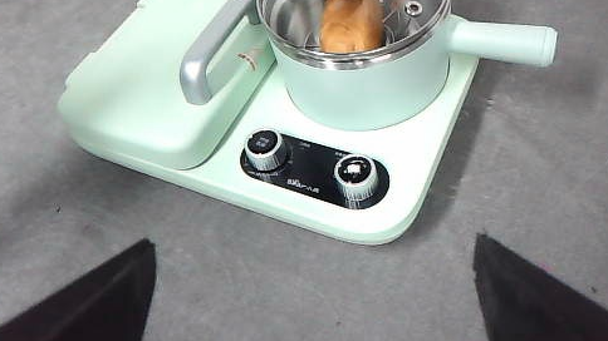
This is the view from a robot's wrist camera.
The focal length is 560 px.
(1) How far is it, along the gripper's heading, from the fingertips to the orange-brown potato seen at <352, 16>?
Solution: 35.8 cm
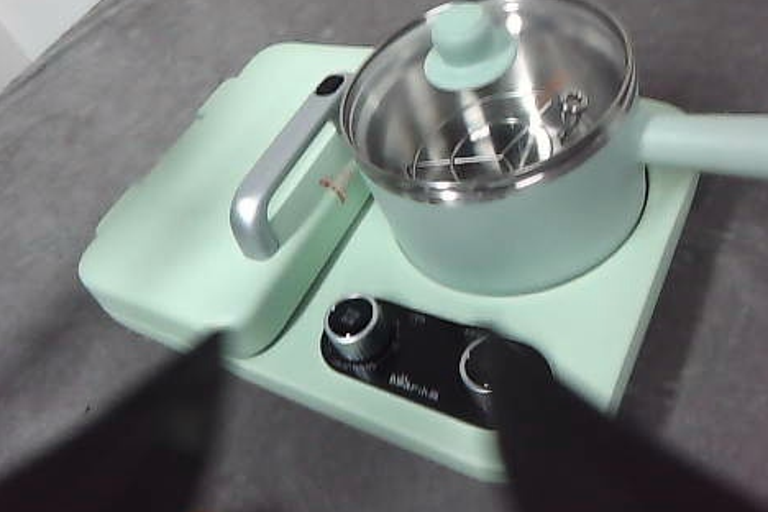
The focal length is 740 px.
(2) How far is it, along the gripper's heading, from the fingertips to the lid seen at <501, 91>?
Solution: 26.7 cm
